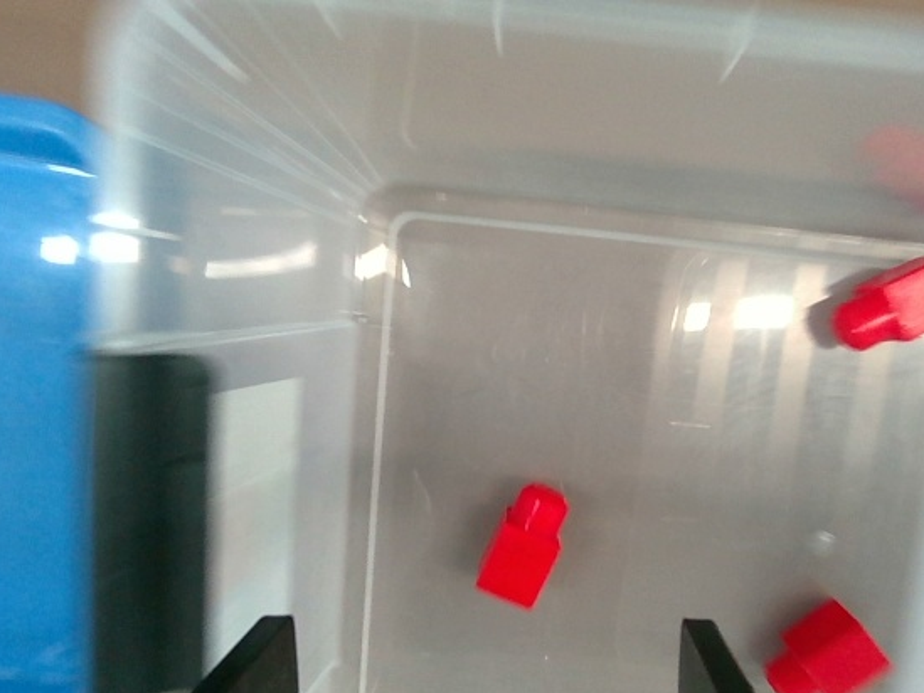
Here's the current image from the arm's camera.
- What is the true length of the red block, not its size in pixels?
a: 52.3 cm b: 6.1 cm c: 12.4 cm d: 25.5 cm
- b
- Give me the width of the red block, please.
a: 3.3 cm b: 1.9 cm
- a
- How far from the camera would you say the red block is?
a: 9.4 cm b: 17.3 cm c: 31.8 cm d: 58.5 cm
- c
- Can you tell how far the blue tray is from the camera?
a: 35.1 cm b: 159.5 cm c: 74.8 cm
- a
